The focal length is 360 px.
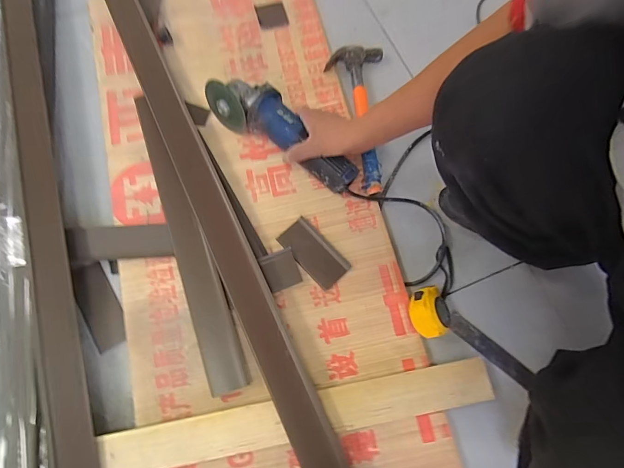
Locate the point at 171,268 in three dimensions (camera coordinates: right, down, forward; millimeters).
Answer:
(-231, 57, 573)

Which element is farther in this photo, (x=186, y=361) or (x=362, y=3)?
(x=362, y=3)

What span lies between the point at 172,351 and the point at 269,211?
0.27 meters

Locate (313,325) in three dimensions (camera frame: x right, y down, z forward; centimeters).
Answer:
(0.0, 14.2, 57.1)

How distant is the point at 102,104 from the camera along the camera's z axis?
25.28 inches

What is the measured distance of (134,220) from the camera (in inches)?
23.24

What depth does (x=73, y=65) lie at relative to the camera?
28.54 inches

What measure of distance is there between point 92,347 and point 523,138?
0.62m

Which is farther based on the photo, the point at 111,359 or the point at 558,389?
the point at 111,359

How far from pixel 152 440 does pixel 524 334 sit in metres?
0.57

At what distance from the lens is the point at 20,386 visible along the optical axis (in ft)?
1.59

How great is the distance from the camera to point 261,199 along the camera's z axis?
2.056ft

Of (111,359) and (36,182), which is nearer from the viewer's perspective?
(111,359)

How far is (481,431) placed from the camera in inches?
21.76

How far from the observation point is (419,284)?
610mm

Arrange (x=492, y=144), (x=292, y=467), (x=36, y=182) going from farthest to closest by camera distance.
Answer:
(x=36, y=182), (x=292, y=467), (x=492, y=144)

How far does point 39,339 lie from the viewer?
0.51 metres

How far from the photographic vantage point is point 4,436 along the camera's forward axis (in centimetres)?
46.7

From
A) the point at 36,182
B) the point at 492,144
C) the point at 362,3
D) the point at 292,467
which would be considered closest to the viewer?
the point at 492,144

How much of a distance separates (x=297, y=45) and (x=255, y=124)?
230 mm

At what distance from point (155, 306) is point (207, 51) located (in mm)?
509

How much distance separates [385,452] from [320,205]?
15.04 inches

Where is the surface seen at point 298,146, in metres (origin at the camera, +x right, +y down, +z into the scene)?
(-0.023, -0.141, 0.586)
